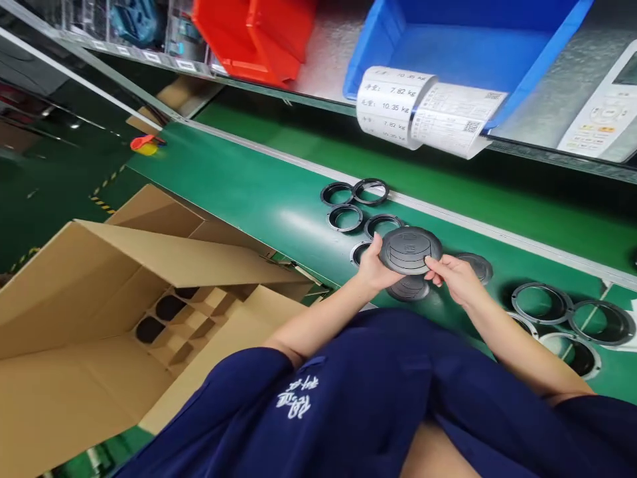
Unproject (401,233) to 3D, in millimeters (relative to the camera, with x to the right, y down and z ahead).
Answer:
(154, -13, 370)

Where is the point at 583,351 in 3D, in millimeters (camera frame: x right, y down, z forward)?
(586, 337, 358)

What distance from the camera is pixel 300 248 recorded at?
0.77 metres

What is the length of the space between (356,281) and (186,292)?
903mm

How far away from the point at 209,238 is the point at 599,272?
1.41m

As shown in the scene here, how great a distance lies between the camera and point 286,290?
1025 mm

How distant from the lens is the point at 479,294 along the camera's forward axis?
293 millimetres

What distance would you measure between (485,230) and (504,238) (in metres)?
0.06

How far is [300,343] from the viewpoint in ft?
1.13

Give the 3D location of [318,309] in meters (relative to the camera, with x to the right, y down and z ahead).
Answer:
(0.003, 0.161, 0.378)

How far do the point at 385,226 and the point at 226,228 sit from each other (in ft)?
2.58

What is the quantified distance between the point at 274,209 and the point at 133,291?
708mm

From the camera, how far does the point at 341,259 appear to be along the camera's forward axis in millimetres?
678

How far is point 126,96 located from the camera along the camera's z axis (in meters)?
1.16

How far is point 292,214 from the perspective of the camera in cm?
82.4

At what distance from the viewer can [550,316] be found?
1.299ft

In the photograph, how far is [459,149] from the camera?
10.02 inches
